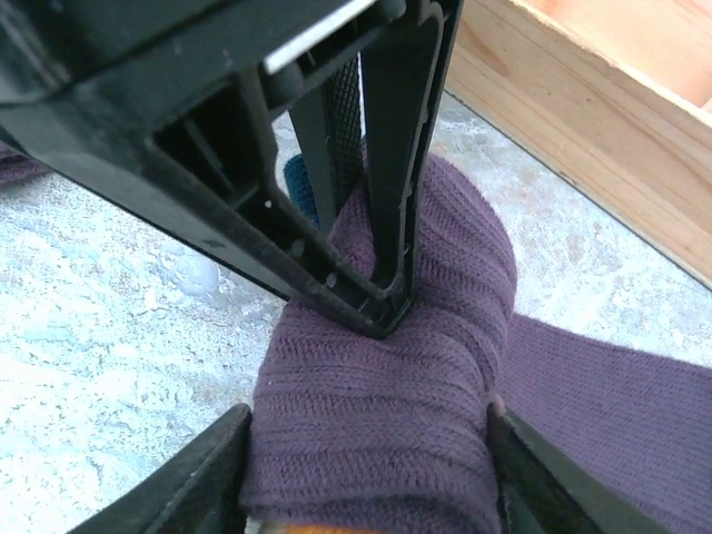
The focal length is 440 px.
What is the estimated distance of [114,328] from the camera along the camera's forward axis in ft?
0.400

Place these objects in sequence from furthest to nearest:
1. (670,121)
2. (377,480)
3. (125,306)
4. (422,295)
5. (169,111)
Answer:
(670,121) → (125,306) → (422,295) → (377,480) → (169,111)

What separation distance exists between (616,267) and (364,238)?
0.414 ft

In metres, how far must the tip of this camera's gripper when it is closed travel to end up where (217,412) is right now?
0.045

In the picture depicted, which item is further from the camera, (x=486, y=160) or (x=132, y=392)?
(x=486, y=160)

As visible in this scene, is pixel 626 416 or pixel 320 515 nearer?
pixel 320 515

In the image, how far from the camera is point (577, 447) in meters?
0.120

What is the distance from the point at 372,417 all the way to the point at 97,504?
72 millimetres

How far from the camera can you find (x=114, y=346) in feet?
0.392

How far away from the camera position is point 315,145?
0.305 ft

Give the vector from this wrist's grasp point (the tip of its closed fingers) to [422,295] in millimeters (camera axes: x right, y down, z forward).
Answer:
(12, -28, 6)

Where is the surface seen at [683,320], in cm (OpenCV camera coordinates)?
(12.2, 2.0, 16.2)

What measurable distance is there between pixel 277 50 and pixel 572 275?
0.511ft

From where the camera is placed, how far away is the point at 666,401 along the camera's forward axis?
13.1 cm

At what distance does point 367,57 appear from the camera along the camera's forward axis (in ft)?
0.245

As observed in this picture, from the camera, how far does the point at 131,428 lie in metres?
0.109

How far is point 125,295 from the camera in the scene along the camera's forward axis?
0.128m

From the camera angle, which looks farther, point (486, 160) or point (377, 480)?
point (486, 160)

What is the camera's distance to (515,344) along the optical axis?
13.5cm

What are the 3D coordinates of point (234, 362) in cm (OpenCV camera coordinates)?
(-3.6, 2.7, 12.3)

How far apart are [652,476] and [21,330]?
0.177m

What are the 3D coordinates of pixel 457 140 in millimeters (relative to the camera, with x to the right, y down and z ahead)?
(44, -57, 194)

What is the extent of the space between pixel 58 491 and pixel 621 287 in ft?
0.615

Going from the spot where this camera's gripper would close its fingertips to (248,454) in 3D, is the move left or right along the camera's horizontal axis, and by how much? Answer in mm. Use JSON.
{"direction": "left", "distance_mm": 24}

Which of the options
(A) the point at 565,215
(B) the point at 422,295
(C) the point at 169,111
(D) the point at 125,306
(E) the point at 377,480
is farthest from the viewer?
(A) the point at 565,215

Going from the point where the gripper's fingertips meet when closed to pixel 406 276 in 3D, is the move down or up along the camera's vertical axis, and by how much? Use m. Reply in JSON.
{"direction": "up", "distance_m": 0.033}

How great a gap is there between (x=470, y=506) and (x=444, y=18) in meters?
0.080
